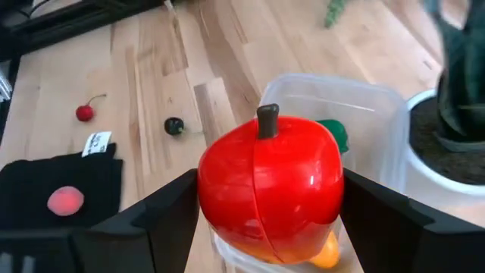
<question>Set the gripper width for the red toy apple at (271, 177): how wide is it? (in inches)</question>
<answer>Maybe 2.1 in.</answer>
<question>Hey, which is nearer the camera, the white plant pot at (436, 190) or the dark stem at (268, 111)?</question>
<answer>The dark stem, it seems.</answer>
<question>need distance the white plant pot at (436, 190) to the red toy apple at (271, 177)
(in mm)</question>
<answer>The distance is about 185 mm.</answer>
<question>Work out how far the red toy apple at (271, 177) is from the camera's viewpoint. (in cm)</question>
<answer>I'd say 8.0 cm.</answer>
